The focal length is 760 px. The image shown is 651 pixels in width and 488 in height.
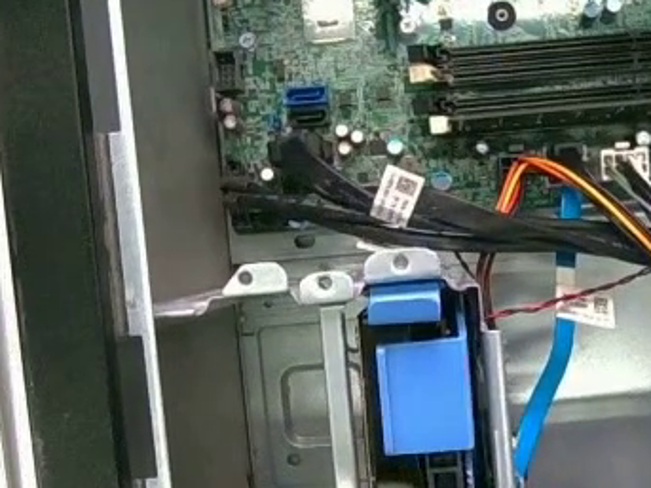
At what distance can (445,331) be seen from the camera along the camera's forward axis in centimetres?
17.6

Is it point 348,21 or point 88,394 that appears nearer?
point 88,394

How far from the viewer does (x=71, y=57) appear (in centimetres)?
16.7

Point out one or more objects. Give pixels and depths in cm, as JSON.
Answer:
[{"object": "disk", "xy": [420, 388], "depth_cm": 17.3}]

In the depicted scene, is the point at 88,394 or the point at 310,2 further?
the point at 310,2

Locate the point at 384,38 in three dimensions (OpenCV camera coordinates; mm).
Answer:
(25, -85, 314)

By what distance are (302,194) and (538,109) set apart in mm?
99

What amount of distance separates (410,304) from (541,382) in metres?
0.108

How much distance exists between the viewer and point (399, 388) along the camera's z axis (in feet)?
0.569

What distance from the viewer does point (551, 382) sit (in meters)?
0.255

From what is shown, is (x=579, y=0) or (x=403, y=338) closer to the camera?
(x=403, y=338)

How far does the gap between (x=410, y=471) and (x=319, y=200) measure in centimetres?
11.4

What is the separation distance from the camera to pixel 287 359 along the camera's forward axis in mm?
335

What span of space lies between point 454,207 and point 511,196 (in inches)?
1.45

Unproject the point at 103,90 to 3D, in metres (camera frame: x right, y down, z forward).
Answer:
(-0.047, -0.033, 0.171)

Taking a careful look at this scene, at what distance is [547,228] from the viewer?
0.248 m

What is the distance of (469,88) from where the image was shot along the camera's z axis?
0.304m

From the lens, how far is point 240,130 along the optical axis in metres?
0.317
